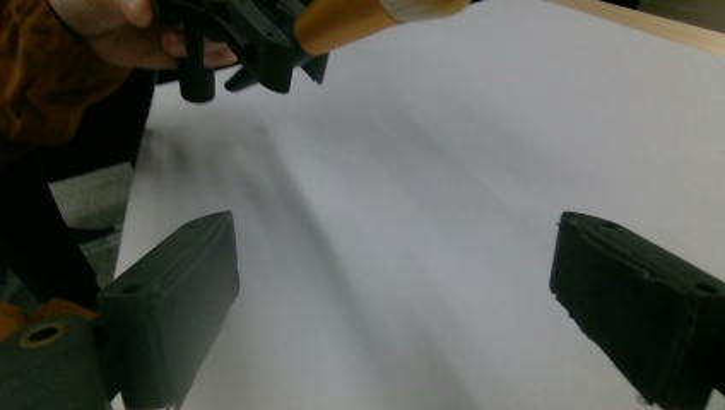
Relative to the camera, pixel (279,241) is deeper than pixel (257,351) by 5 centimeters.
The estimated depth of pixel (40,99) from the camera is 24 centimeters.
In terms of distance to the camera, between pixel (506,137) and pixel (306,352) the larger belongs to pixel (506,137).
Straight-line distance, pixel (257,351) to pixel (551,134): 24 centimeters.
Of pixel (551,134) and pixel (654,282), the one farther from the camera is pixel (551,134).
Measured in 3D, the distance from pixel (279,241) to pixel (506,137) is 18 centimeters.
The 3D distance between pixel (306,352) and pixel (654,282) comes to 15 centimeters.
